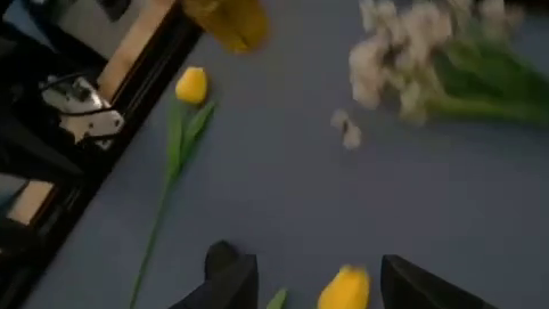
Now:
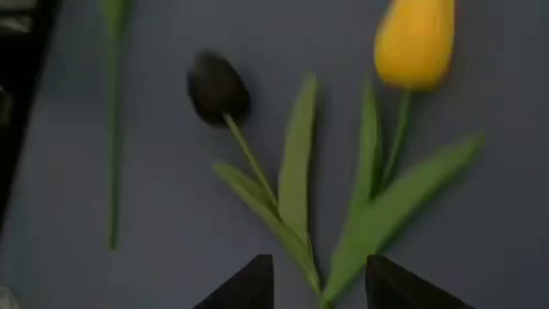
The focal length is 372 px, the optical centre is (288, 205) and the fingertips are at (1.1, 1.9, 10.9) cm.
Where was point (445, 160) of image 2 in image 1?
out of view
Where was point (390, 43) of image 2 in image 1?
[325, 303]
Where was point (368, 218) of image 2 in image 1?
out of view
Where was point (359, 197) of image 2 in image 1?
out of view
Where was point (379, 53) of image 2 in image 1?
[320, 305]
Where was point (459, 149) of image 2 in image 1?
out of view
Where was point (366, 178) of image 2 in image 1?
out of view
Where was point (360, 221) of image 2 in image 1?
out of view
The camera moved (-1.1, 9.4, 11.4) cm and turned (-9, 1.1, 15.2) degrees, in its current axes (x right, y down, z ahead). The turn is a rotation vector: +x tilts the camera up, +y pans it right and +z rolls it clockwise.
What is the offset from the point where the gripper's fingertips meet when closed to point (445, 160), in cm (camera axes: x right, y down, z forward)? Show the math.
Same point in image 1: out of view, so can't triangulate
Estimated depth ~ 16.9 cm
Right of the camera = (x - centre x) * depth / focal length = (445 - 288) * 16.9 / 372 = 7.1 cm
Down from the camera = (y - centre y) * depth / focal length = (160 - 205) * 16.9 / 372 = -2.0 cm
From the fingertips = (right, down, depth) - fingertips = (7.1, -2.0, 16.9) - (1.1, 1.9, 10.9) = (6.0, -3.9, 6.0) cm
If I closed now, would that point be between the fingertips? no
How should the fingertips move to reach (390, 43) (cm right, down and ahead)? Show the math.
Same point in image 1: (325, 303)
Lens distortion: small
Corrected for the turn = (325, 303) rotated by (9, -1.1, -15.2) degrees = (333, 231)
Disparity in y = 231 - 43 = 188 px
Pixels from centre = 231 - 205 = 26 px
Depth = (focal length * move down - pixels from centre * move ahead) / disparity = (372 * 9.4 - 26 * 11.4) / 188 = (3496.8 - 296.4) / 188 = 3200.4 / 188 = 17.0 cm
Right of the camera = (x - centre x) * depth / focal length = (390 - 288) * 17.0 / 372 = 4.7 cm
Down from the camera = (y - centre y) * depth / focal length = (43 - 205) * 17.0 / 372 = -7.4 cm
From the fingertips = (right, down, depth) - fingertips = (4.7, -7.4, 17.0) - (1.1, 1.9, 10.9) = (3.6, -9.3, 6.1) cm
If I closed now, would that point be between the fingertips? no
